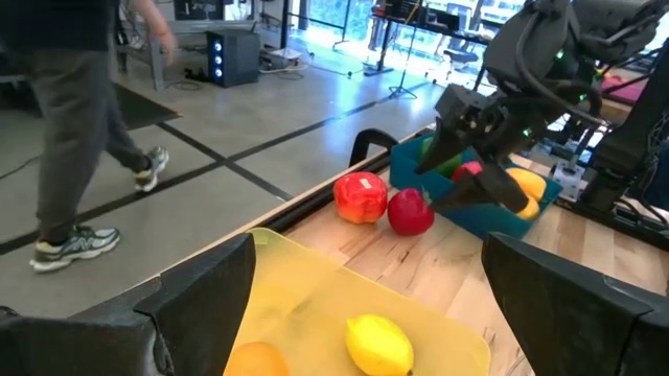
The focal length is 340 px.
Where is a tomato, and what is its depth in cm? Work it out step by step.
Pixel: (410, 212)
Opposite edges: (395, 194), (421, 233)
Size in the image = sqrt((421 - 395)**2 + (233 - 194)**2) = 47 px
Real size ~ 6.4 cm
Distance = focal length * real size / size in the image = 340 * 6.4 / 47 = 46.3 cm
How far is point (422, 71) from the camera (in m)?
4.833
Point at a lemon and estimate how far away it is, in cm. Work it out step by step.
Pixel: (377, 341)
Opposite edges: (347, 345), (411, 345)
Size in the image = 411 - 347 = 64 px
Real size ~ 5.7 cm
Distance = focal length * real size / size in the image = 340 * 5.7 / 64 = 30.3 cm
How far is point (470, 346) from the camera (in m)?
0.297
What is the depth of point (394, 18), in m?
4.283
